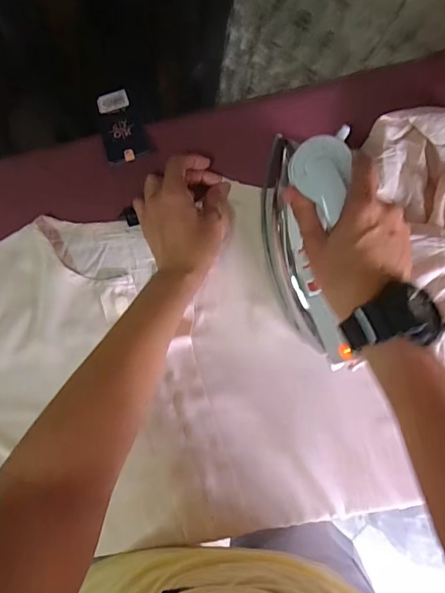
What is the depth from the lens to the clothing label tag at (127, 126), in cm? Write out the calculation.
Edges: (111, 92), (132, 161)
Physical size across the view ≈ 8.1 cm
Size in the image = √((132 − 111)² + (161 − 92)²) = 72 px
Focal length ≈ 460 px
Distance from the camera = focal length × physical size / size in the image = 460 × 8.1 / 72 = 51.8 cm
